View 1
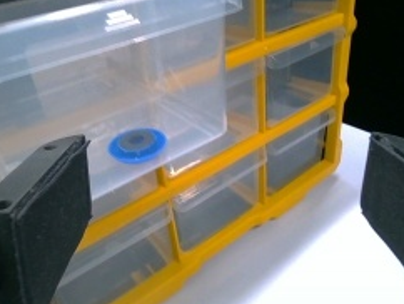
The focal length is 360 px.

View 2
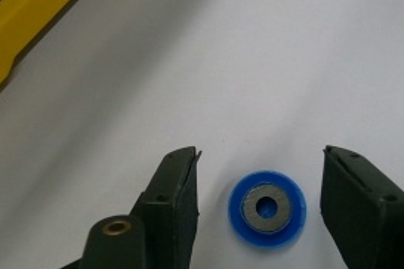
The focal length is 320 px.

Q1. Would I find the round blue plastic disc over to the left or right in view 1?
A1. left

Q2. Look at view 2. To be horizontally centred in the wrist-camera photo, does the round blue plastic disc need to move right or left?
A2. left

